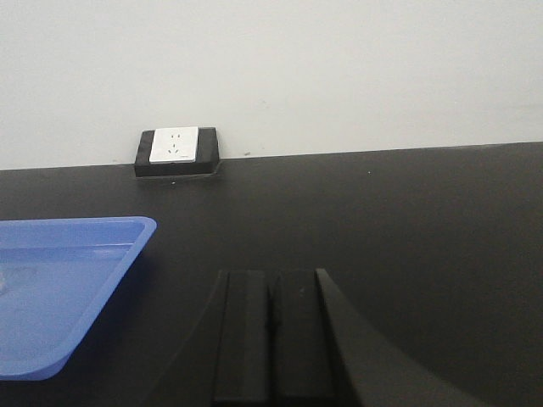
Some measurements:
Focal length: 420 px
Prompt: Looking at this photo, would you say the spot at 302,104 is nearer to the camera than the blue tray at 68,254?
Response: no

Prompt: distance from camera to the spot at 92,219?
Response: approximately 54.4 centimeters

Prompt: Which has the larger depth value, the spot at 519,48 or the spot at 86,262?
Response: the spot at 519,48

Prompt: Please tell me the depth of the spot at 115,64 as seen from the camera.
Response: approximately 80.3 centimeters

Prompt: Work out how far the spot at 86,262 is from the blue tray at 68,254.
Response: approximately 3.6 centimeters

